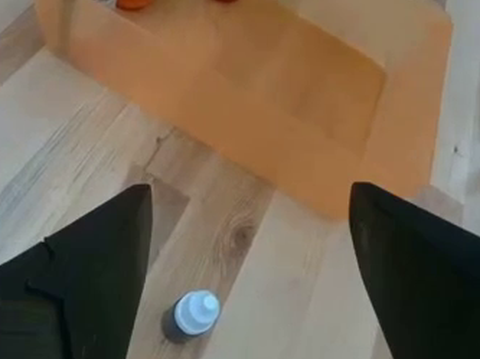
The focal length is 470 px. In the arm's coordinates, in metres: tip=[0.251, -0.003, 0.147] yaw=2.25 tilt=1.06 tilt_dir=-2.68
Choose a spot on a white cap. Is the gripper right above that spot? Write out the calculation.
White cap: pixel (198, 309)
Going straight down, the gripper lands at: (120, 351)
Gap right in the image: about 0.024 m
Gap up in the image: about 0.011 m
Image right, in the arm's axes = (cos(yaw), sin(yaw)) = (cos(2.25), sin(2.25)) = (-0.628, 0.778)
Image up, in the arm's axes = (-sin(yaw), cos(yaw)) = (-0.778, -0.628)
Move = gap right * image right + gap up * image up = 0.024 * (-0.628, 0.778) + 0.011 * (-0.778, -0.628) = (-0.024, 0.012) m
New position = tip + move = (0.251, -0.003) + (-0.024, 0.012) = (0.227, 0.009) m
Distance to move = sqrt((-0.024)^2 + 0.012^2) = 0.027 m
Lined up (within 0.02 m)? 0.027 >= 0.02, so no
